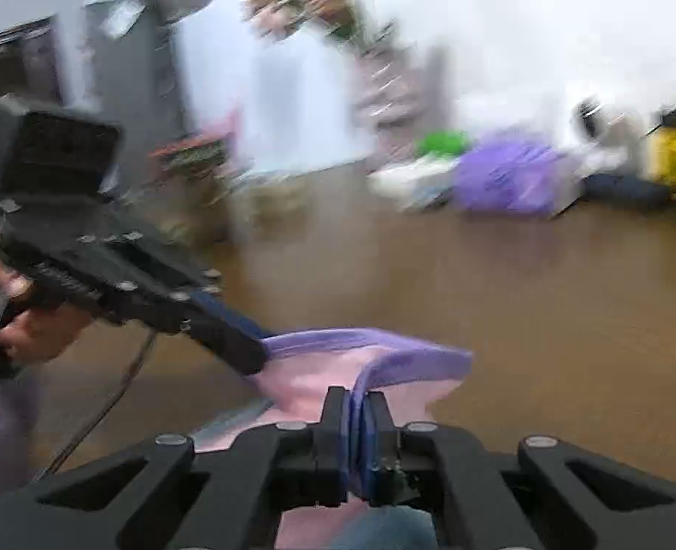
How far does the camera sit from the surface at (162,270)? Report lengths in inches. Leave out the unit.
11.3

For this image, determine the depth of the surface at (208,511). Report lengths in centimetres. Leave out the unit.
6.7

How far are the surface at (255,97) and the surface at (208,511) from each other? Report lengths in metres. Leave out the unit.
2.014

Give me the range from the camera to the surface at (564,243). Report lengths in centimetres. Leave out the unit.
50.6

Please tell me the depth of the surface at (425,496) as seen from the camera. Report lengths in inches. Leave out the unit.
3.7

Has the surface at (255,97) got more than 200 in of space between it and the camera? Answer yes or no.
No

